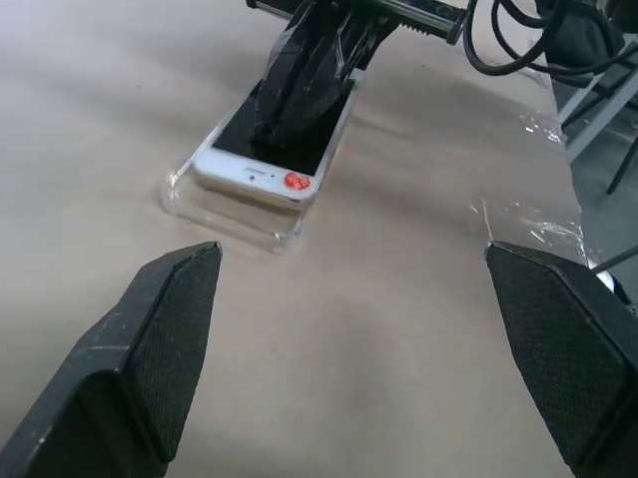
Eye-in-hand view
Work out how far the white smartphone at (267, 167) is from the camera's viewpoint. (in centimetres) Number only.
17.2

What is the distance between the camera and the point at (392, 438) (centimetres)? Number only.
11.8

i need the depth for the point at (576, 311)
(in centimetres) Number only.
6.6

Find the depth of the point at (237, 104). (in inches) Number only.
7.8

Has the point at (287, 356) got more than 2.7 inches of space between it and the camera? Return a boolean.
true

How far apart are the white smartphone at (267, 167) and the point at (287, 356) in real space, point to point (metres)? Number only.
0.083

